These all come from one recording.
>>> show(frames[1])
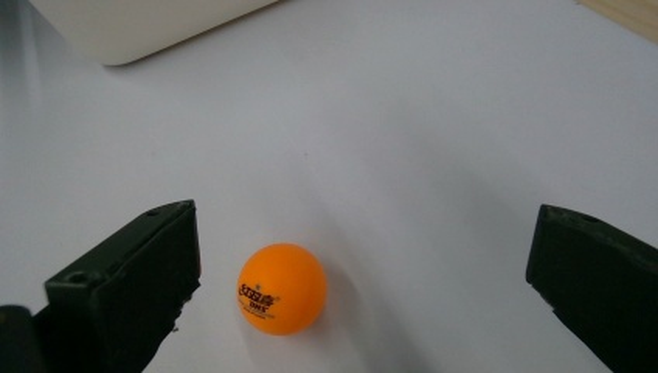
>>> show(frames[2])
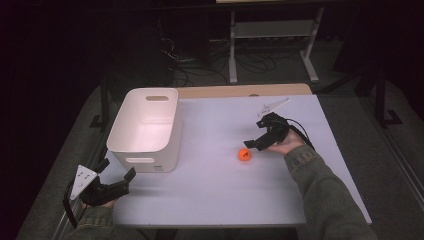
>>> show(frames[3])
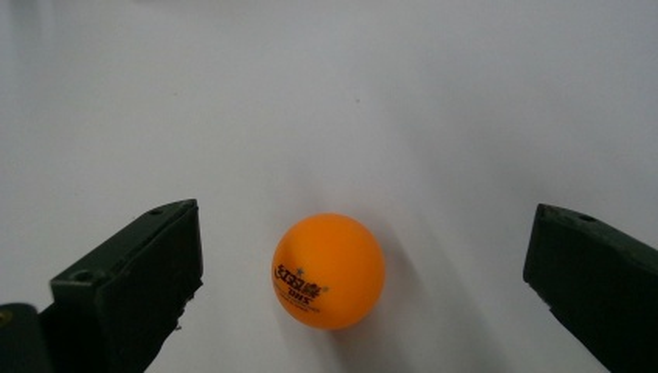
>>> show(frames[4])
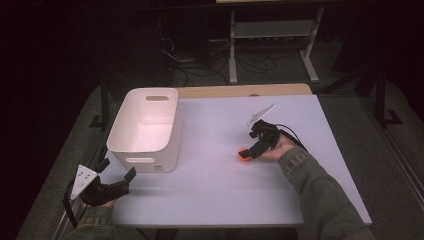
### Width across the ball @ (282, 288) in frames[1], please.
About 3.8cm.

